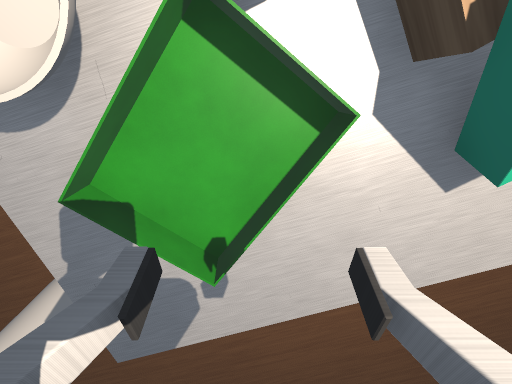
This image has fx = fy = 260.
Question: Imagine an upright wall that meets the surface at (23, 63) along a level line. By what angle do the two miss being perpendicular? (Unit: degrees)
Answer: Approximately 49°.

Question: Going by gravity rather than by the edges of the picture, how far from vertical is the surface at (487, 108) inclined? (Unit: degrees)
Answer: Approximately 0°.

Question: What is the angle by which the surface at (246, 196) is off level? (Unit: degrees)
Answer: Approximately 0°.

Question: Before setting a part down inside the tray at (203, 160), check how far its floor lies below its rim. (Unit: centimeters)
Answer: Approximately 3.8 cm.

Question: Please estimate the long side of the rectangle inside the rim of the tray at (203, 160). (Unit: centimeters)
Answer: Approximately 17.9 cm.

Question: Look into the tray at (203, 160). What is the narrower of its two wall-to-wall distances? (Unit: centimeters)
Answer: Approximately 13.7 cm.

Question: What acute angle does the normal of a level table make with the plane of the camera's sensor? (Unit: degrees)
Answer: Approximately 68°.

